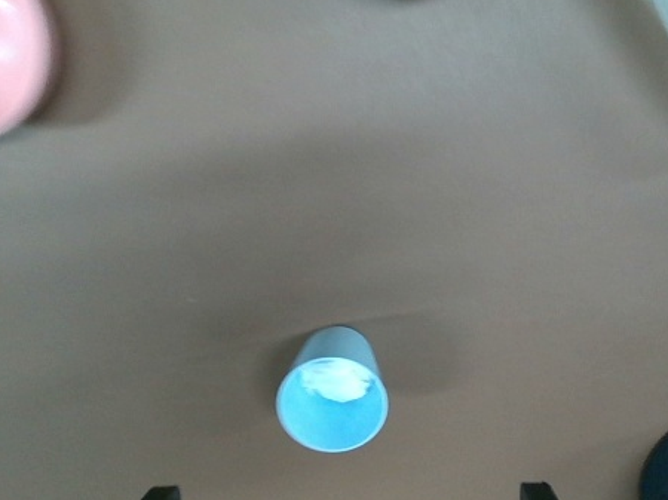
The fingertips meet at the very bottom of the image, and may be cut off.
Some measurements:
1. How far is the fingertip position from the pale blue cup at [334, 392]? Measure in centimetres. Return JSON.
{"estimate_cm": 30.6}
